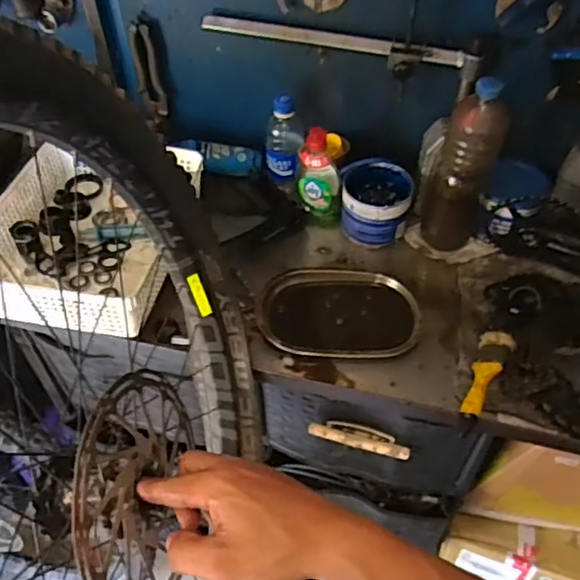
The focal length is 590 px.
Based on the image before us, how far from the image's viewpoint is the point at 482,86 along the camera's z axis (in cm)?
72.4

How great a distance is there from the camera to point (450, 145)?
78.0 cm

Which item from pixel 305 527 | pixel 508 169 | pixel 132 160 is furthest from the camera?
pixel 508 169

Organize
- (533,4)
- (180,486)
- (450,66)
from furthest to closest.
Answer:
1. (450,66)
2. (533,4)
3. (180,486)

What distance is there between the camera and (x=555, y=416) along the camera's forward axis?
2.323 ft

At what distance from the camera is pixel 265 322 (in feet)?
2.58

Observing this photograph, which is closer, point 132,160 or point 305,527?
point 305,527

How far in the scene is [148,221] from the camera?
0.61 metres

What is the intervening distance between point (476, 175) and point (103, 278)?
0.54 metres

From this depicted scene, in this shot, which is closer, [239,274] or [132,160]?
[132,160]

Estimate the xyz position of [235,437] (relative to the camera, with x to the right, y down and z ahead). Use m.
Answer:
(-0.068, 0.182, 0.722)

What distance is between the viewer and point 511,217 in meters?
0.83

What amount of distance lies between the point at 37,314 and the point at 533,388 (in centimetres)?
65.7

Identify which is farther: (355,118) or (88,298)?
(355,118)

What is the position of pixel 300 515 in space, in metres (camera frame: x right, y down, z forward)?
(0.007, 0.137, 0.357)

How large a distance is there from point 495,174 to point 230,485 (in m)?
0.71

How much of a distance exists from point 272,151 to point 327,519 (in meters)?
0.69

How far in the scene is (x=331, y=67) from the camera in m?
0.90

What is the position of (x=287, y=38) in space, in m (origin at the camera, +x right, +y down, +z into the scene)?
(-0.004, -0.352, 0.821)

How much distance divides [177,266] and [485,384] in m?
0.39

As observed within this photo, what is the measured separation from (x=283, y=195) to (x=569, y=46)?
1.501 ft

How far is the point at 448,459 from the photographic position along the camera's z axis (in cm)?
84.5

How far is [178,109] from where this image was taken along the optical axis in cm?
100.0
